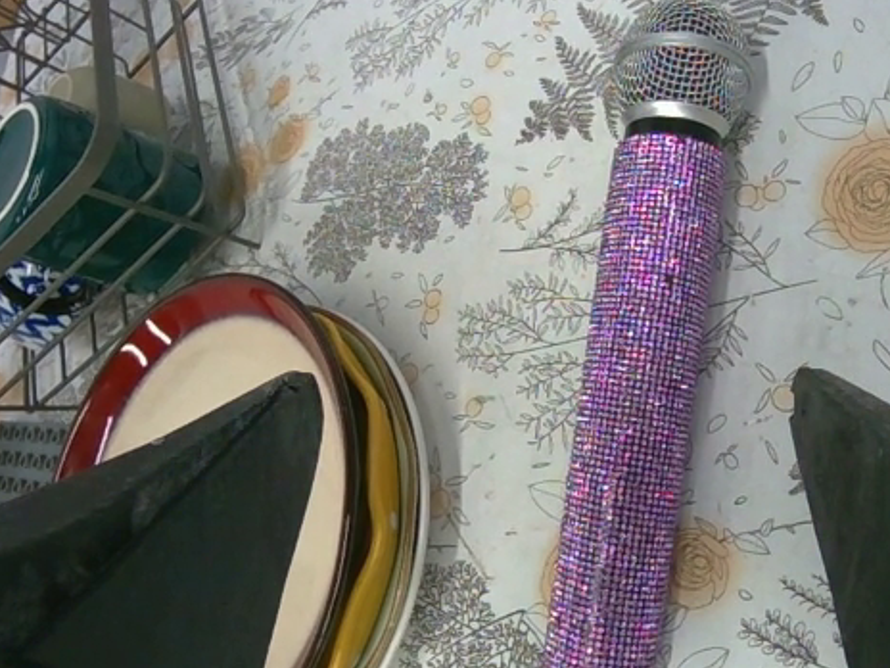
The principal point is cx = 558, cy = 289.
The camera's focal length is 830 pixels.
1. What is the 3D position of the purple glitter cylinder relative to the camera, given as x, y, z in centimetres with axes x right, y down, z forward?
3.4, -1.9, 27.6
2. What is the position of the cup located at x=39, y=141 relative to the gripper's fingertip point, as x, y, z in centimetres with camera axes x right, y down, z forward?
-24.8, -8.9, 24.4
